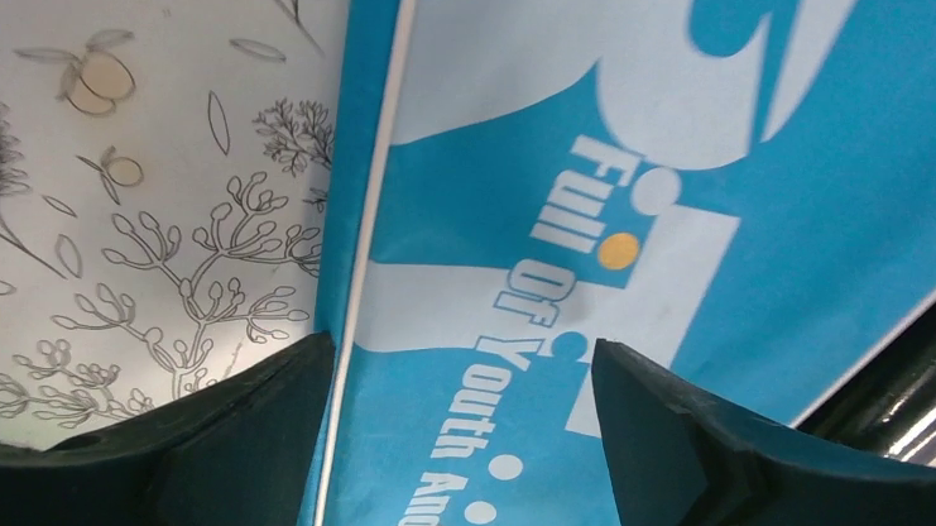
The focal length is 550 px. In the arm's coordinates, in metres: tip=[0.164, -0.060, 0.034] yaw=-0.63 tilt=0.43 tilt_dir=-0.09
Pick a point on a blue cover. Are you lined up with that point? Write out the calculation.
Blue cover: at (695, 159)
Where the gripper would land: (448, 328)
Offset right in the picture ≈ 0.066 m
Offset up in the picture ≈ 0.046 m
Picture right, in the arm's axes = (cos(yaw), sin(yaw)) = (cos(-0.63), sin(-0.63)) = (0.808, -0.589)
Picture up, in the arm's axes = (-sin(yaw), cos(yaw)) = (0.589, 0.808)
Move = offset right * picture right + offset up * picture up = 0.066 * (0.808, -0.589) + 0.046 * (0.589, 0.808) = (0.080, -0.002) m
Target = tip + move = (0.164, -0.060) + (0.080, -0.002) = (0.244, -0.062) m
Length of the move = sqrt(0.080^2 + (-0.002)^2) = 0.080 m
Lined up (within 0.02 m)? 0.080 >= 0.02, so no
